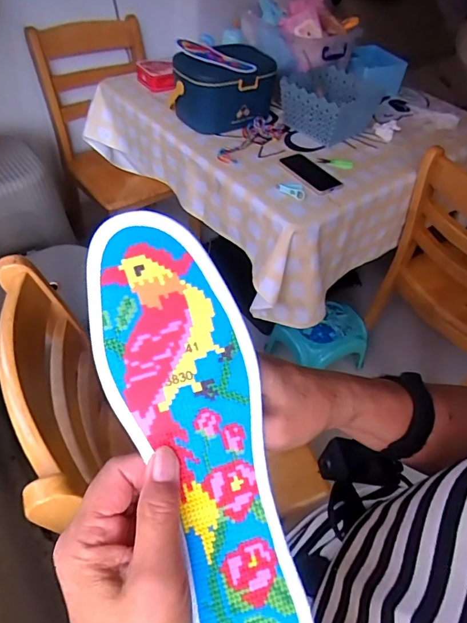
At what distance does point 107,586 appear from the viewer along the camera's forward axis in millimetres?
199

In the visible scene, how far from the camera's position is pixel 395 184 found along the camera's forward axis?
1123 mm

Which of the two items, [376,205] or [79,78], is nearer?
[376,205]

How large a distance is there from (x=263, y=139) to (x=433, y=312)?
0.793m

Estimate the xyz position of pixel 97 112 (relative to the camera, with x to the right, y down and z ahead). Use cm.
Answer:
(-44.9, -65.8, 141.4)

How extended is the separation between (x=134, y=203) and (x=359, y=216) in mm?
904

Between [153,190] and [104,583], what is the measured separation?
1.567 m

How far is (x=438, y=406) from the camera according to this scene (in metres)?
0.343

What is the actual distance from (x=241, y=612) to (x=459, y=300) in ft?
4.571

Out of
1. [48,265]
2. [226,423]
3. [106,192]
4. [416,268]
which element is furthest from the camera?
[106,192]

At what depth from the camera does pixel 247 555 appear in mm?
230

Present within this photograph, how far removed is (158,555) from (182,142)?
1133 millimetres

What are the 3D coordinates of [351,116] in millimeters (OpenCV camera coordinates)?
(345, -570, 1247)

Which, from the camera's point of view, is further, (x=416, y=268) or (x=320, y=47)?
(x=416, y=268)

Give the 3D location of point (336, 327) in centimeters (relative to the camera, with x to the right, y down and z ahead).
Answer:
(37.9, 5.6, 159.8)

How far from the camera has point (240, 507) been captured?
23.4 centimetres

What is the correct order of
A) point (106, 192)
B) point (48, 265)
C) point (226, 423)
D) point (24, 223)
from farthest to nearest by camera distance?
1. point (106, 192)
2. point (24, 223)
3. point (48, 265)
4. point (226, 423)

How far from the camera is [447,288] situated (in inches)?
56.31

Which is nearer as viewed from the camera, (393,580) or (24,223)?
(393,580)

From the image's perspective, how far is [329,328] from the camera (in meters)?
1.593

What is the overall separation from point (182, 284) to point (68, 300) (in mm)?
912

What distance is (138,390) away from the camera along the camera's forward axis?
0.231 m

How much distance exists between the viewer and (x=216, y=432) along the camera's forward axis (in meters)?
0.236
